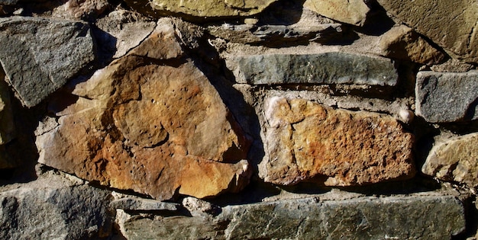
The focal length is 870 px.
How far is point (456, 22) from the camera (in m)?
1.498
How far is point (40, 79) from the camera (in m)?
1.442
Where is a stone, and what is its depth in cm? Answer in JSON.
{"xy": [150, 127], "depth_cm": 147.3}
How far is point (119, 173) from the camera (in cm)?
147.8
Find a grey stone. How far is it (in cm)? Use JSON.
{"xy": [313, 69], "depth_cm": 151.1}
